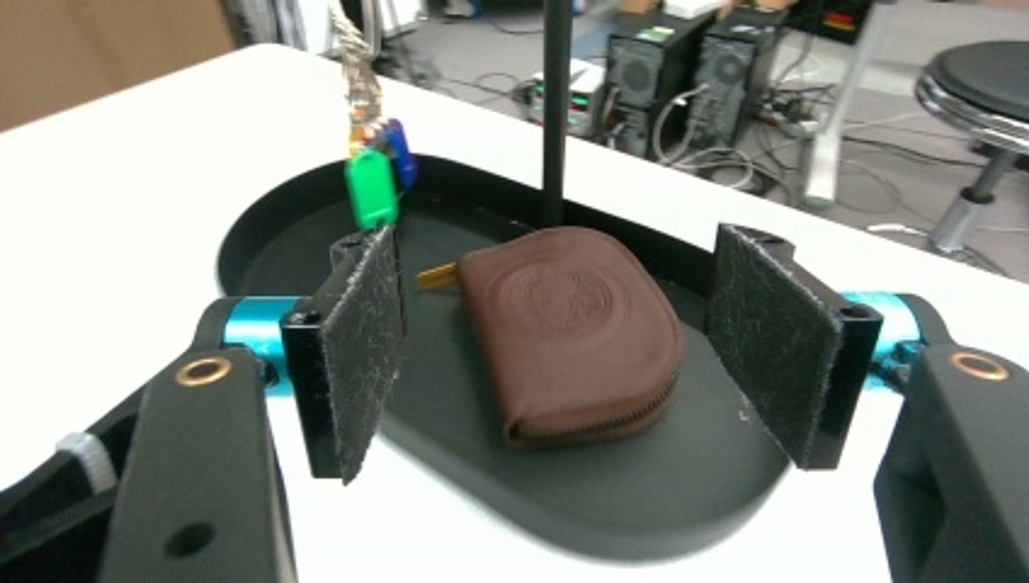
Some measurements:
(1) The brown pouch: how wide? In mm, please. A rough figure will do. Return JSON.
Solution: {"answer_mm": 84}
